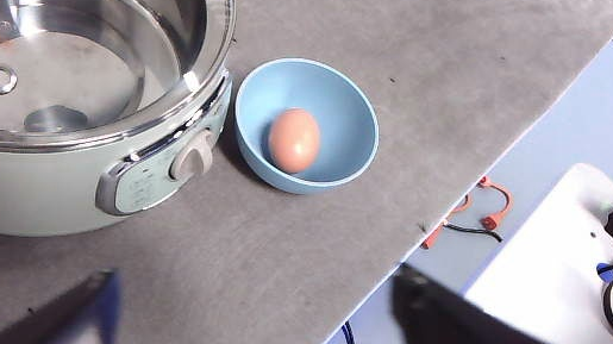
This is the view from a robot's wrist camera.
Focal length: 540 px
> To line the knob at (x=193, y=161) up horizontally with the egg at (x=293, y=133) in the image, which way should it not slide, left or right?
A. right
B. left
B.
> Explaining to a person looking back at the camera: is the knob on their left or right relative to the egg at (x=293, y=133)?
A. left
B. right
B.
